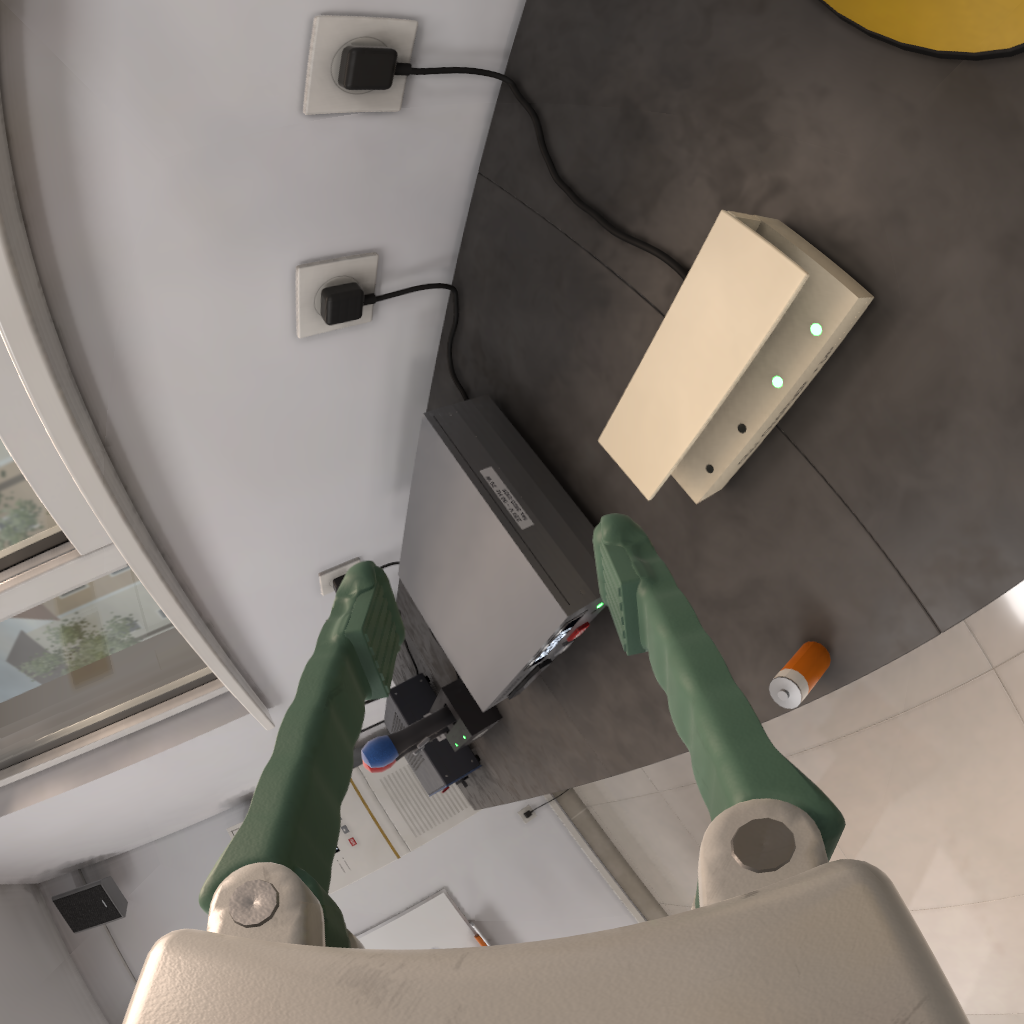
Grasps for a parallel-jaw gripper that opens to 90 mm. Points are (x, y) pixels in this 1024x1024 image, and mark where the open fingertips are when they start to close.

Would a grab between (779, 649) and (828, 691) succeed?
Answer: Yes

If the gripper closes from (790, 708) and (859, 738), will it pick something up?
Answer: No

